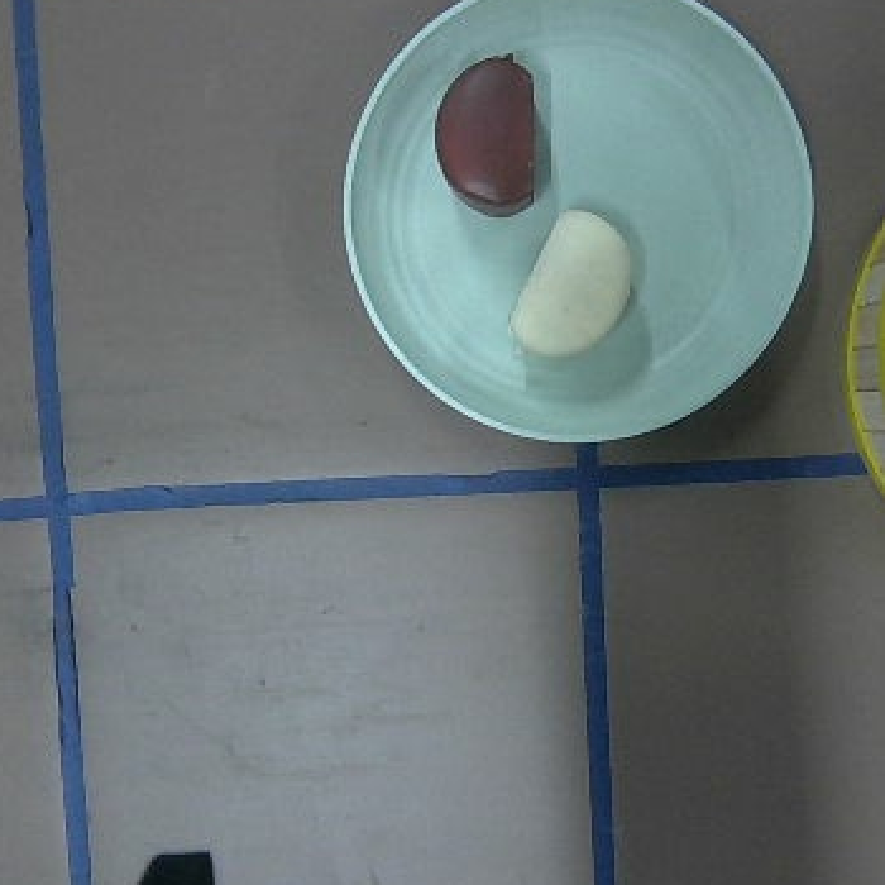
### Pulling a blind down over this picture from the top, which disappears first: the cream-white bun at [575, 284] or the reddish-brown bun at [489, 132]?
The reddish-brown bun.

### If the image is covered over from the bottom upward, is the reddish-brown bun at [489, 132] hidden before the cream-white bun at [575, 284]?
No.

